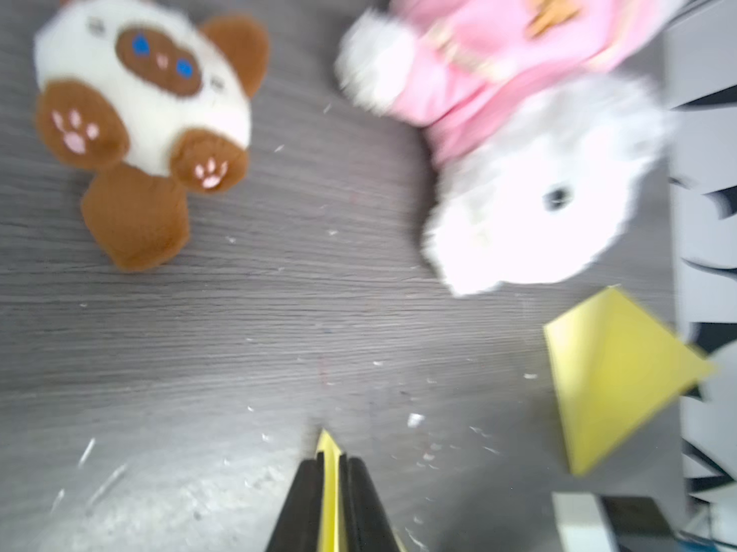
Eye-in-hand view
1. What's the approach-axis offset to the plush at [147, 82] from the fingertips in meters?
Approximately 0.078 m.
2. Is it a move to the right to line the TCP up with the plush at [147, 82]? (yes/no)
No.
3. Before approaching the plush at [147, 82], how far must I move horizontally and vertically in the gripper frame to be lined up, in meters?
Left by 0.063 m and up by 0.097 m.
